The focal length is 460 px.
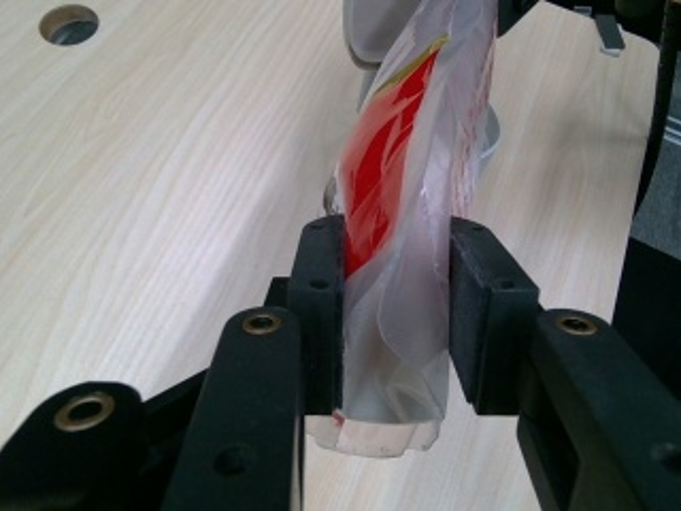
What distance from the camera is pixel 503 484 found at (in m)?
0.292

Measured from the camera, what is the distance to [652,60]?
0.445 meters

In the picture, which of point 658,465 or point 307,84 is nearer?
point 658,465

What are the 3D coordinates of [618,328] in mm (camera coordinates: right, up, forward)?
(254, -67, 409)

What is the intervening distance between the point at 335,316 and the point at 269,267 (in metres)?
0.262

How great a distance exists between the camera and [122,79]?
15.69 inches

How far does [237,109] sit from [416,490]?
0.320 meters

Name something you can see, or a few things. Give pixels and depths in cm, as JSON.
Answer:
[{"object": "pouch", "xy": [411, 160], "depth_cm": 10.5}]

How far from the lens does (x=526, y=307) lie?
8.0cm

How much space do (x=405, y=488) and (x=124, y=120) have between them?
34.9 centimetres

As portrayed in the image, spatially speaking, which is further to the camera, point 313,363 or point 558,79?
point 558,79

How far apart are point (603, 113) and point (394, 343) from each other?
1.386 ft

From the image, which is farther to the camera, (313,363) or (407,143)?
(407,143)

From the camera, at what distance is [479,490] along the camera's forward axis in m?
0.291

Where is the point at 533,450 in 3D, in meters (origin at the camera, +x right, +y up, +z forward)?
(0.032, -0.032, 0.075)

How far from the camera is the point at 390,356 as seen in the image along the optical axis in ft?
0.321

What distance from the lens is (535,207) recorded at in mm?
373

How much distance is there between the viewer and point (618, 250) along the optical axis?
1.190 ft
